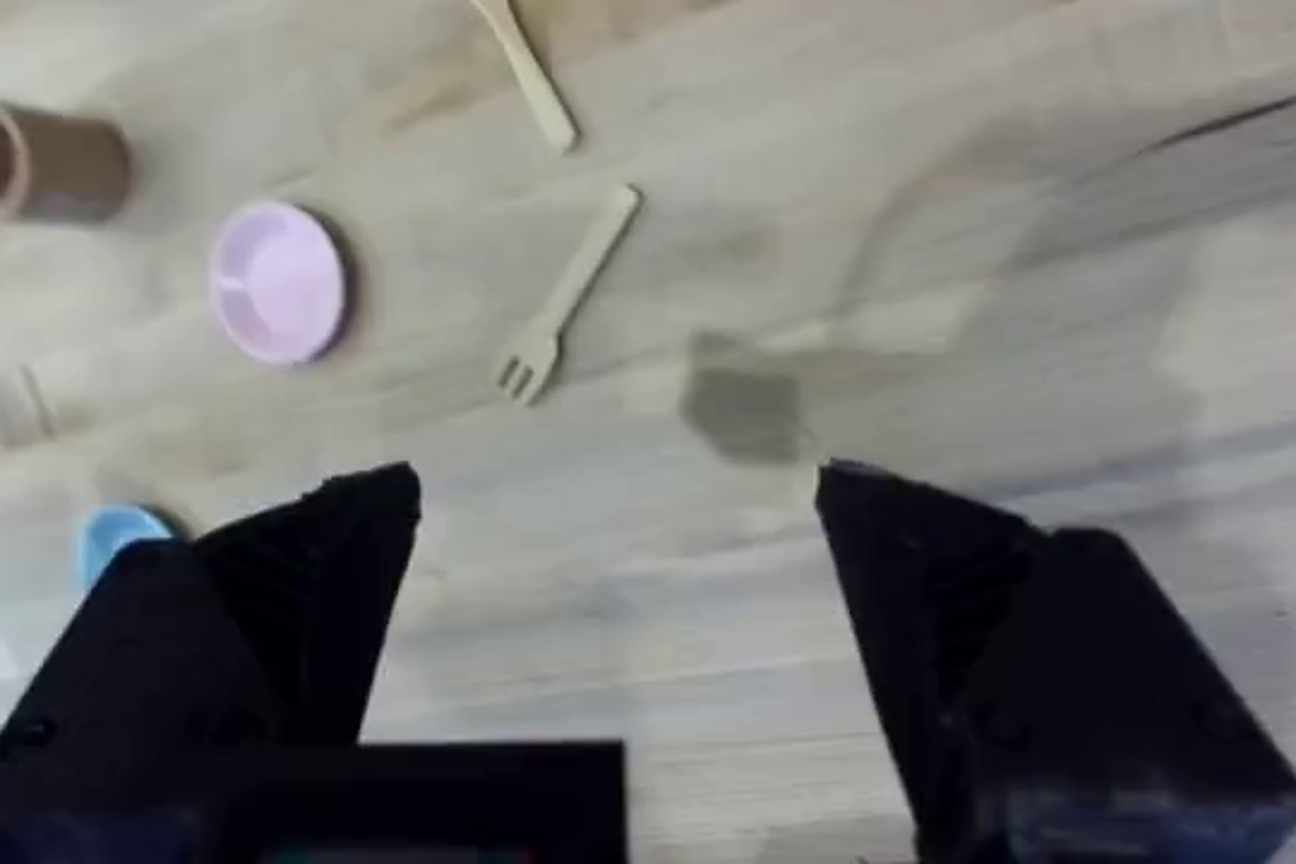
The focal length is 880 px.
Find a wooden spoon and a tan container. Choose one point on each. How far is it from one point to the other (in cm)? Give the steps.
Wooden spoon: pixel (529, 70), depth ≈ 38.8 cm
Tan container: pixel (39, 164), depth ≈ 42.6 cm
Offset in the image plane ≈ 24.3 cm
Depth offset = 42.6 - 38.8 = 3.8 cm
Distance = √(offset in the image plane² + depth offset²) = √(24.3² + 3.8²) = 24.6 cm
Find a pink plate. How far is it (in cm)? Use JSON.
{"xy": [277, 284], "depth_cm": 44.7}
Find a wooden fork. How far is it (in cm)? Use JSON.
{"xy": [567, 294], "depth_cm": 40.1}
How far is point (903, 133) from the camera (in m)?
0.35
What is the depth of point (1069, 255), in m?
0.34
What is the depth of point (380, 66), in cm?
41.5
